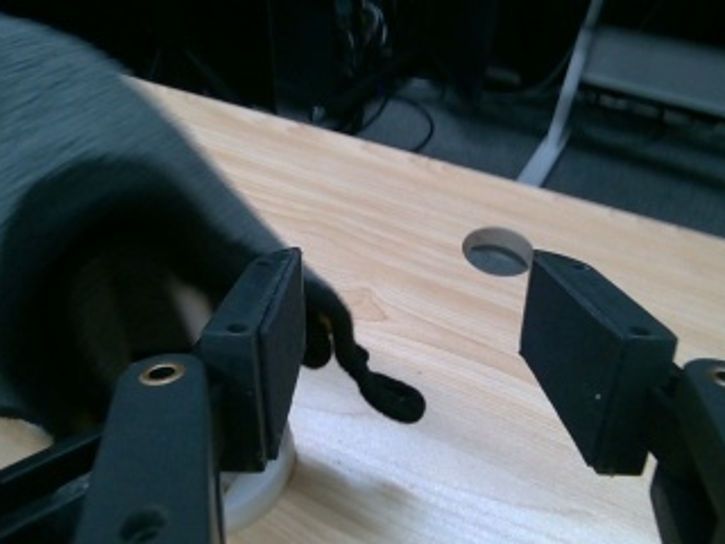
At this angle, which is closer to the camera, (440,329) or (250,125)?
(440,329)

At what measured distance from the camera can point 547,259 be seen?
9.5 cm

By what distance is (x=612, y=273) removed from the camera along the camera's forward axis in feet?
1.064

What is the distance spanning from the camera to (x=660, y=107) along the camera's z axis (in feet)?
5.658

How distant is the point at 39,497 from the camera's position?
0.063 meters

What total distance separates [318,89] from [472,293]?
1.428m

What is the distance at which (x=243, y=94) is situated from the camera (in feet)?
5.292

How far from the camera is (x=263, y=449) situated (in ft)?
0.251

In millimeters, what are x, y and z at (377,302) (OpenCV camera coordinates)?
(10, 19, 310)

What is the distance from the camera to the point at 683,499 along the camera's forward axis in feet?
0.213

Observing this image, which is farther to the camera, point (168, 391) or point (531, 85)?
point (531, 85)

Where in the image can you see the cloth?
(379, 384)

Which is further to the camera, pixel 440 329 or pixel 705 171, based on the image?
pixel 705 171

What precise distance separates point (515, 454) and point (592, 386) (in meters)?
0.180

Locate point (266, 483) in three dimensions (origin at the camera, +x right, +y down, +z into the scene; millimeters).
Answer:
(-40, 89, 207)

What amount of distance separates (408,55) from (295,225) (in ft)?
5.539

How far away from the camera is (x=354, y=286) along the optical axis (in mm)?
319

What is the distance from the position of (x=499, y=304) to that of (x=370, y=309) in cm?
8.1
